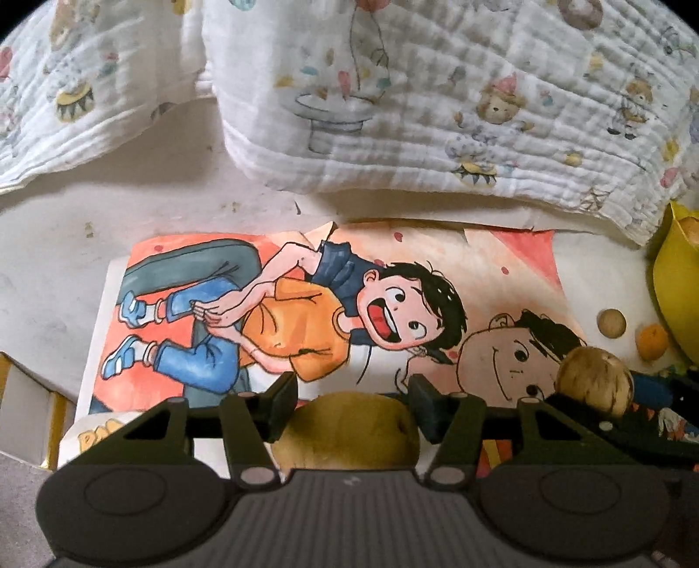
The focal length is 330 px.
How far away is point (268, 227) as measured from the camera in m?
0.25

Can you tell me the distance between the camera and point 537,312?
9.16 inches

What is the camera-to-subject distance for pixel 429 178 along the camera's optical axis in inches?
6.60

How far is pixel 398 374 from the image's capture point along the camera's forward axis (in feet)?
0.64

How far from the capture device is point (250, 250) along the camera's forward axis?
241 mm

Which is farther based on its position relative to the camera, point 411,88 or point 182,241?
point 182,241

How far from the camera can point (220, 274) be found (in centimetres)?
22.2

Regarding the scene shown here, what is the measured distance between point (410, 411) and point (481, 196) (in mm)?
163

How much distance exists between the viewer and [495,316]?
8.96 inches

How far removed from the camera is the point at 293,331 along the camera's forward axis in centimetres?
20.6

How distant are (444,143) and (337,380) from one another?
0.493 ft

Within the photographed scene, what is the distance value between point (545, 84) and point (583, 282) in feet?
0.66

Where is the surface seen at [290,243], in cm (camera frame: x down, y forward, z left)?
(-4.6, 24.8, 4.9)

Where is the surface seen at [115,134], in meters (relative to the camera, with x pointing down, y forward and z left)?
(-0.094, 0.126, 0.134)

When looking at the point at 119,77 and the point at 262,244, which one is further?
the point at 262,244

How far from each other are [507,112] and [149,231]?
28.0 cm

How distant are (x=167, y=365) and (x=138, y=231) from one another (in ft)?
0.43

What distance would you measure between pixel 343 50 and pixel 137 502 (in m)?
0.15

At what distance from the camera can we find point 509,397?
0.623ft

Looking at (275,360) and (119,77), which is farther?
(275,360)

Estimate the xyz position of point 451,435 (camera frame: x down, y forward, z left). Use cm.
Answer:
(3.4, 7.6, -2.5)
